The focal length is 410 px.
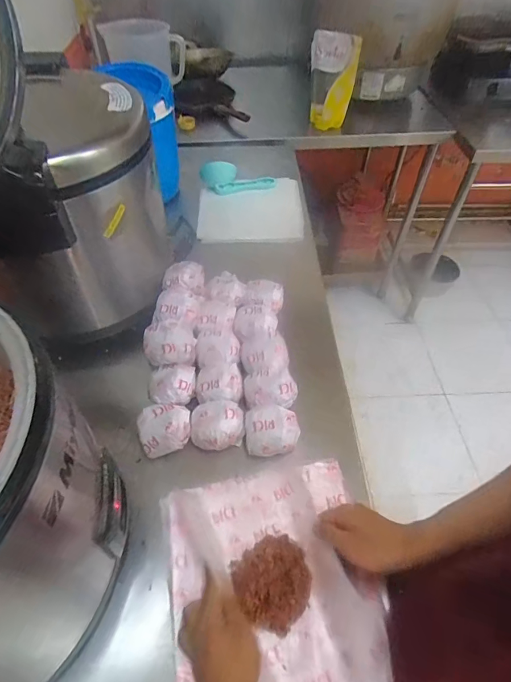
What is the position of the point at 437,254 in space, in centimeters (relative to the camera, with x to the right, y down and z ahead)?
(87.4, -41.3, 196.8)

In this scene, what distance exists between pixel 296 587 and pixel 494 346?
6.454 feet

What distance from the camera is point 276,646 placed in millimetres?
480

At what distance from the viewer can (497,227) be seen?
233.7 centimetres

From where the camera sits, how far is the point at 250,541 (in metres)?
0.56

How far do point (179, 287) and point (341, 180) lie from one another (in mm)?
1221

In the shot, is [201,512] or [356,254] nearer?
[201,512]

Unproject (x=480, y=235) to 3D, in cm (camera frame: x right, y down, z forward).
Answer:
(126.8, -59.5, 231.3)

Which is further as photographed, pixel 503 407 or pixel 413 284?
pixel 413 284

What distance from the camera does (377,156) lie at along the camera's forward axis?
1502 millimetres

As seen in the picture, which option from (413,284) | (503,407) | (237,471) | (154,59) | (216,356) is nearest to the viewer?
(237,471)

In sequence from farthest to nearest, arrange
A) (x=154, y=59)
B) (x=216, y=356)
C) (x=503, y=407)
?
(x=503, y=407), (x=154, y=59), (x=216, y=356)

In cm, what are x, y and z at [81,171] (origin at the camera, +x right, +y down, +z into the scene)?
(-23.9, -23.2, 56.3)

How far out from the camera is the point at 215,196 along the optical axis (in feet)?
3.72

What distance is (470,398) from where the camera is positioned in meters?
1.65

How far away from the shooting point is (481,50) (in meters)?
1.35

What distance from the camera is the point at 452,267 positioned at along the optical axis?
2.02 metres

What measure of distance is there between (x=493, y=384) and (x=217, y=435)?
1.95 meters

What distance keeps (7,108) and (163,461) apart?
475 millimetres

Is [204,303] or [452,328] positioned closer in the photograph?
[204,303]

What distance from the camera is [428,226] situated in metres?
2.35

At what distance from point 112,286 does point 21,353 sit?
41.6 centimetres

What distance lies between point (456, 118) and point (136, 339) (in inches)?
60.49
